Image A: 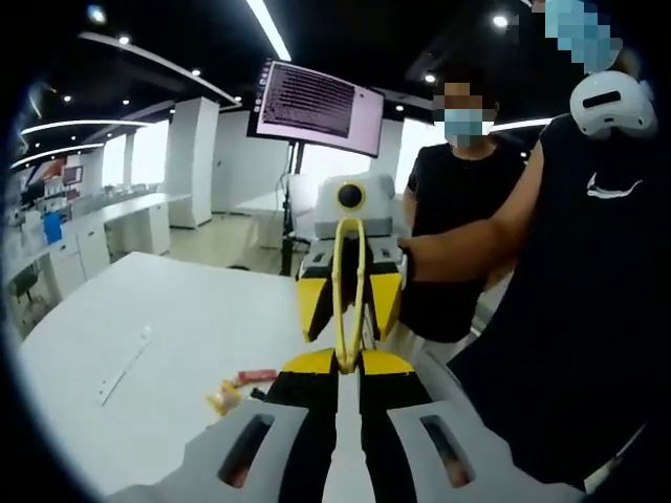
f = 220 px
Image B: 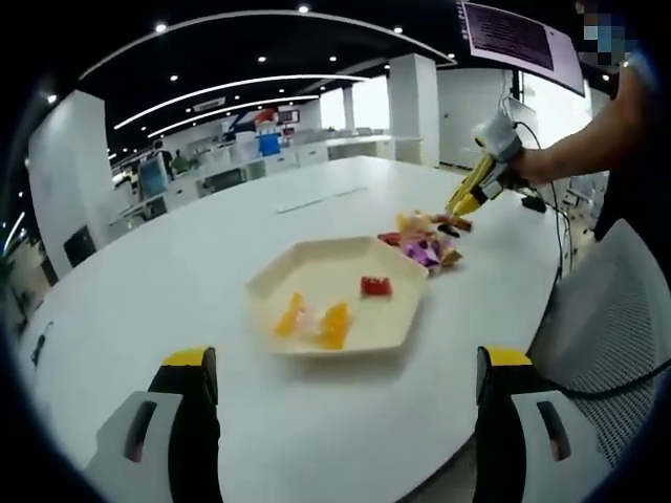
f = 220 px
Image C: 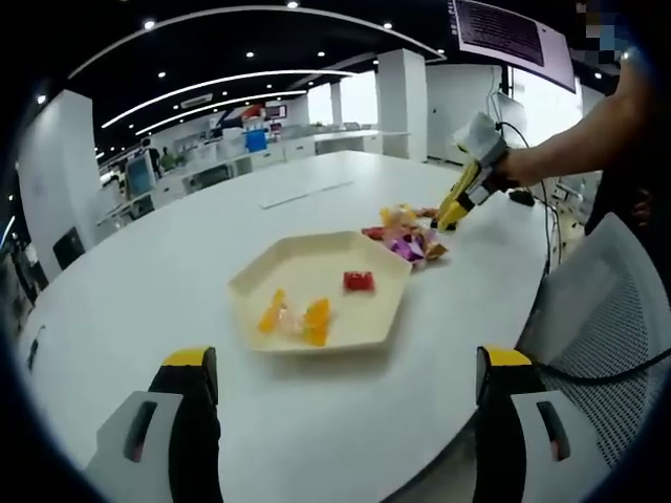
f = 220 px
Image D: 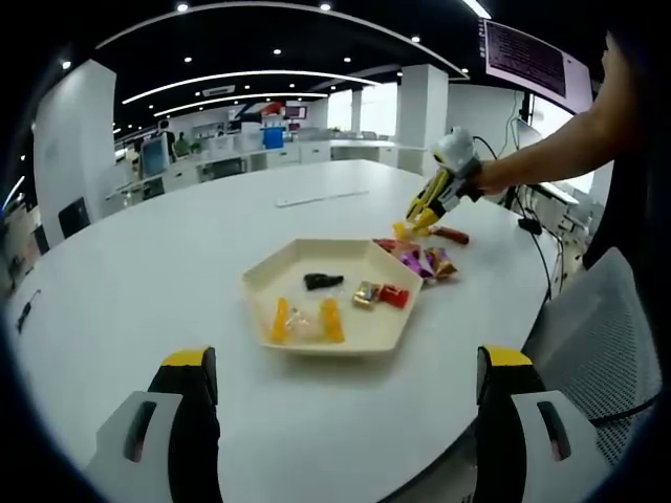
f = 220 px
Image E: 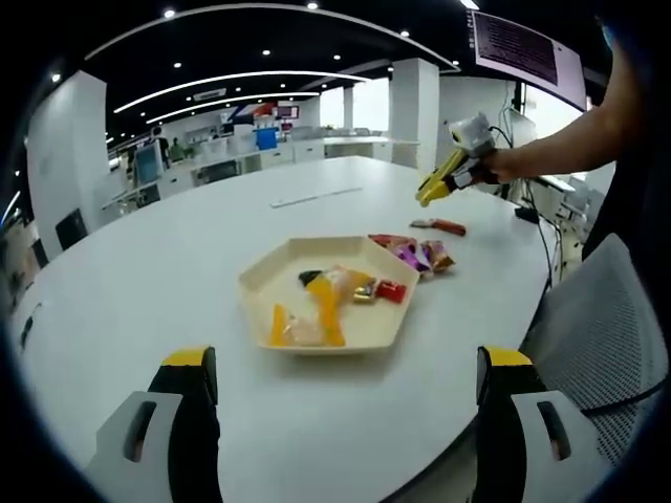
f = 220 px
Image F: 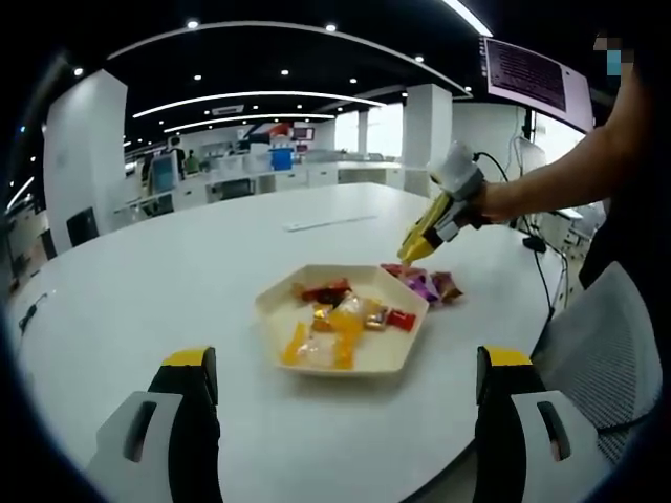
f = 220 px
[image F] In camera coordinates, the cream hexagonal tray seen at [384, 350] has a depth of 0.24 metres.
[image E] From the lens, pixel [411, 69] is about 3.21 metres away.
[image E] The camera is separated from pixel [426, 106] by 3.49 metres.
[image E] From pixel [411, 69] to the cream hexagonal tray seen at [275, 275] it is 5.04 metres.
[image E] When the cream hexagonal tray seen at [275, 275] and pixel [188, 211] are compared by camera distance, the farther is pixel [188, 211].
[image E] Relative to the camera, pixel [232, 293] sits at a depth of 0.28 metres.
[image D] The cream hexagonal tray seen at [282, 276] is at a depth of 0.31 metres.
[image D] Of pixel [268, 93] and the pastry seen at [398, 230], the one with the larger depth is pixel [268, 93].
